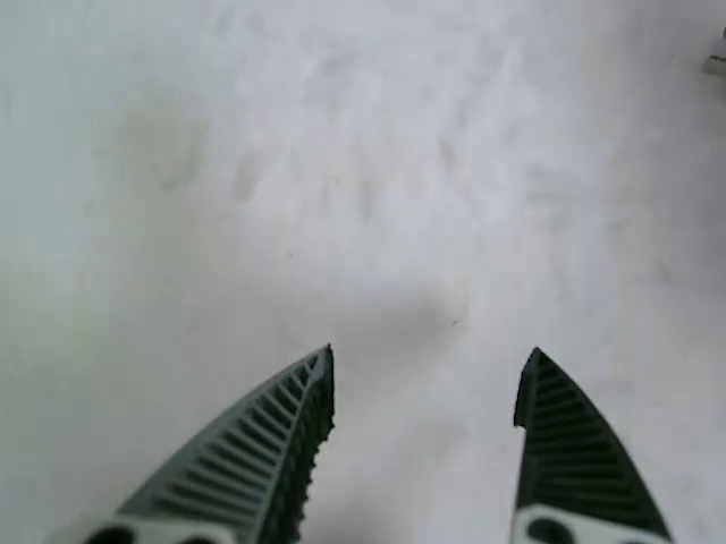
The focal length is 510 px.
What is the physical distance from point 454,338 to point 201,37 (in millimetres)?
118

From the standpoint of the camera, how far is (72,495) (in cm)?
15.2

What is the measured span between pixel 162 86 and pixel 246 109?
1.14 inches

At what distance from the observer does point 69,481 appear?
0.500 ft

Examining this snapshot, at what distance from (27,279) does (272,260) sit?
8.0 centimetres

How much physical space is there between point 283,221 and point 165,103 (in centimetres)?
5.4

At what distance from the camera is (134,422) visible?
151 millimetres

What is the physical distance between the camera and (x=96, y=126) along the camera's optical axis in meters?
0.164

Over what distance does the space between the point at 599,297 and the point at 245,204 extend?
0.101 meters

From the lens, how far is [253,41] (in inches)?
6.16

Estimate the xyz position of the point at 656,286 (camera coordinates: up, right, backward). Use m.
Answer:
(-0.005, 0.078, -0.132)

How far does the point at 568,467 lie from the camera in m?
0.086

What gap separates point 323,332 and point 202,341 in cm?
3.6

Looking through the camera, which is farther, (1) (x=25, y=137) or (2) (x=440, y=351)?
(1) (x=25, y=137)

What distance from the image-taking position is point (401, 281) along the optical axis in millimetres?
142

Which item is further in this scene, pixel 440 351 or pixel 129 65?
pixel 129 65

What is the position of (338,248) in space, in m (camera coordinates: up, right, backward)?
(0.005, -0.004, -0.147)

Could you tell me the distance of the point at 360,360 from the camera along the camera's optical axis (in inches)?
5.59

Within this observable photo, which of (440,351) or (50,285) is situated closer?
(440,351)

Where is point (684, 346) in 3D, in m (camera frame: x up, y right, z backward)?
(-0.020, 0.084, -0.130)

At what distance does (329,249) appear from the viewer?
147 millimetres
